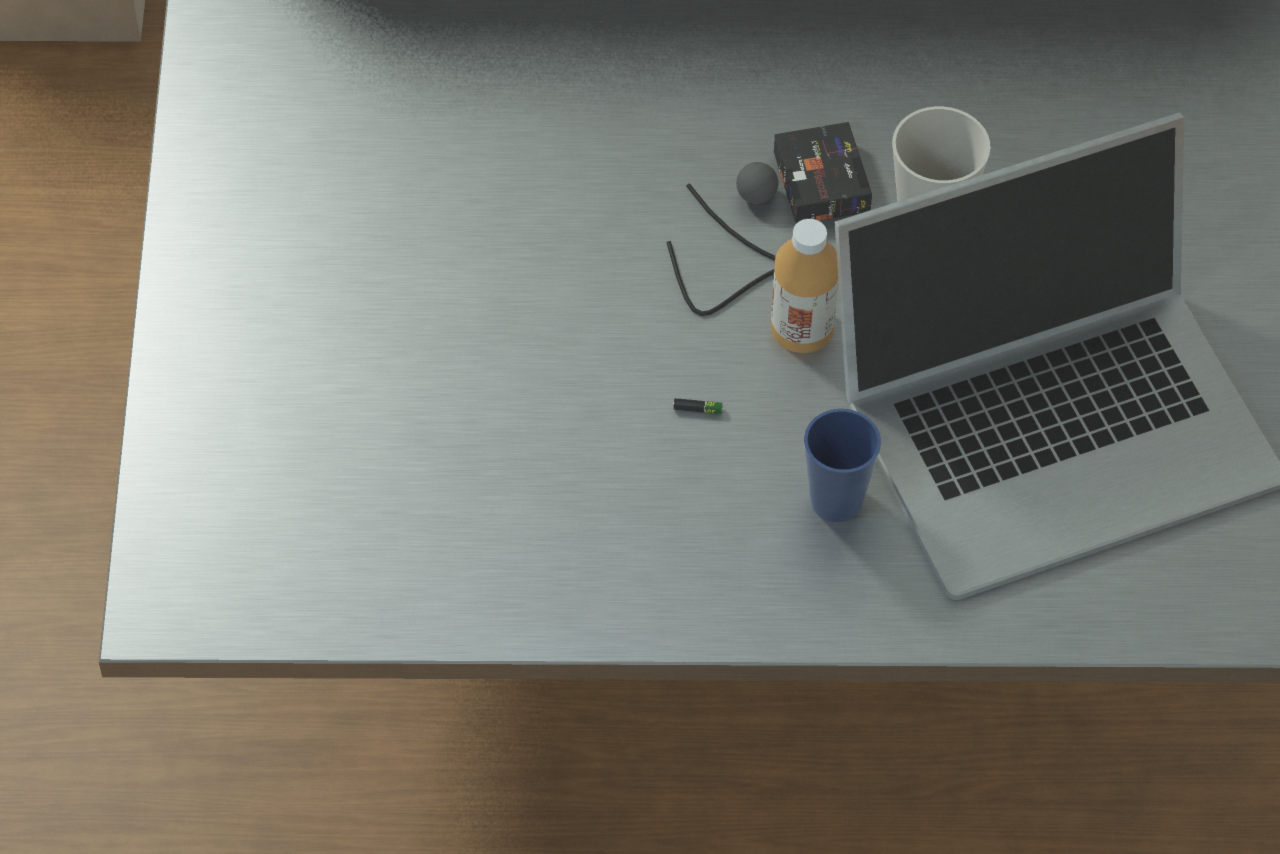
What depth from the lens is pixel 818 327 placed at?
123.05 inches

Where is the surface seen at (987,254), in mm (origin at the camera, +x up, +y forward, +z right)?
(154, 3059, 309)

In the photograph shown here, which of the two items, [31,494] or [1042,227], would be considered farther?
[31,494]

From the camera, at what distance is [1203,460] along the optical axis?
10.094 feet

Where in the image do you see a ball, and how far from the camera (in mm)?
(757, 183), 3219 mm

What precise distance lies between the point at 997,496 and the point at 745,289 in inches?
12.61

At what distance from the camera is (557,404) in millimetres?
3120

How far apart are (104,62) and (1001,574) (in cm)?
170.4

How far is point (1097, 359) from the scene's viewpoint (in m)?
3.136

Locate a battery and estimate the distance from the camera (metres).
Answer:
[698, 406], 3.109 metres

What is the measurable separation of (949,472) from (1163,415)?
20.6cm

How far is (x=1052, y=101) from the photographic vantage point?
3.323 m

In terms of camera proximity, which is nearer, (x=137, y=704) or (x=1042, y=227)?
(x=1042, y=227)

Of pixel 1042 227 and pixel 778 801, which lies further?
pixel 778 801

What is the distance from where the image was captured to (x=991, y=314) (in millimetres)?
3106

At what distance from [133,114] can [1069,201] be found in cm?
155.4

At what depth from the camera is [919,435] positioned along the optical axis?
308.8 cm

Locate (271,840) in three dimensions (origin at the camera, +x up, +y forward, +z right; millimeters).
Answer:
(-442, 3672, -394)

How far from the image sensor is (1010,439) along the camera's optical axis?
3088 mm
